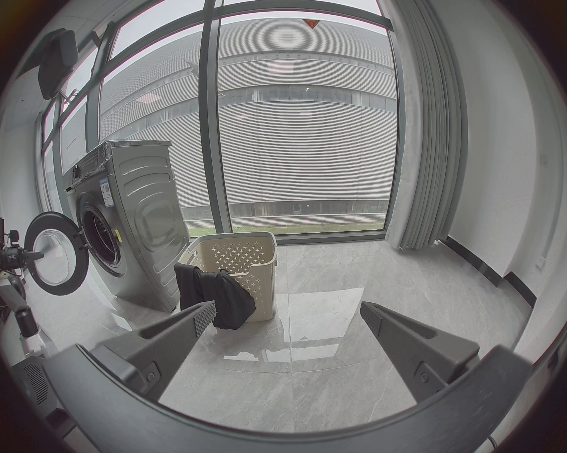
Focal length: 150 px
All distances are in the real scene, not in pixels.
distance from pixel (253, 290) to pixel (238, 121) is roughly one thousand eighty-two millimetres
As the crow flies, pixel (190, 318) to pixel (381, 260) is one thousand two hundred thirty-seven millimetres.
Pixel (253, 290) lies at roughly five hundred forty-four millimetres from the camera.
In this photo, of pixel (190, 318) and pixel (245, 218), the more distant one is pixel (245, 218).
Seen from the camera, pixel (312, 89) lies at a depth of eight hundred fifty-two millimetres.
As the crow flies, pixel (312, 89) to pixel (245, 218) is one thousand one hundred twenty-nine millimetres.
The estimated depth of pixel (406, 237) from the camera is one thousand eighteen millimetres.
